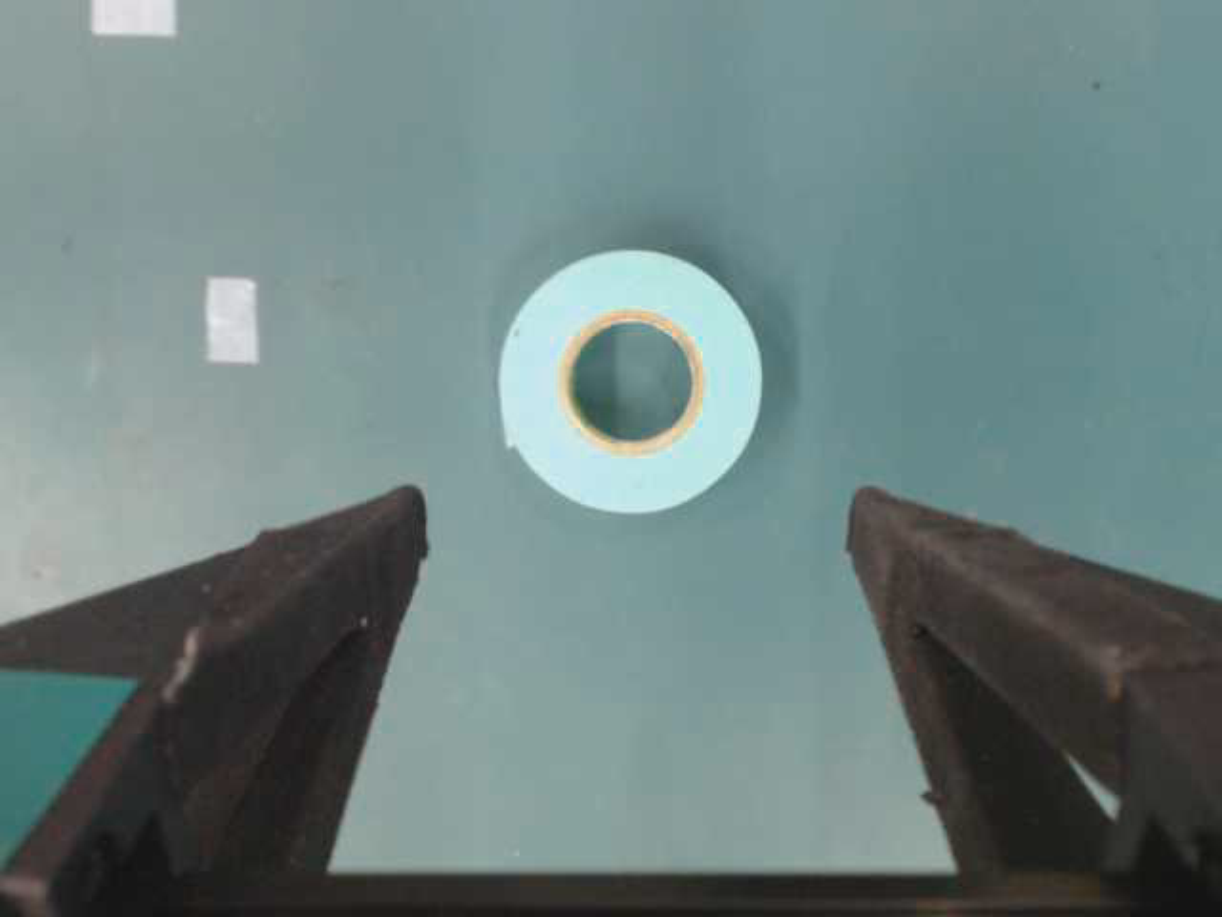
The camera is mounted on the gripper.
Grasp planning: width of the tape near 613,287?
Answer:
5.3 cm
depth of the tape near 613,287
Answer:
25.1 cm
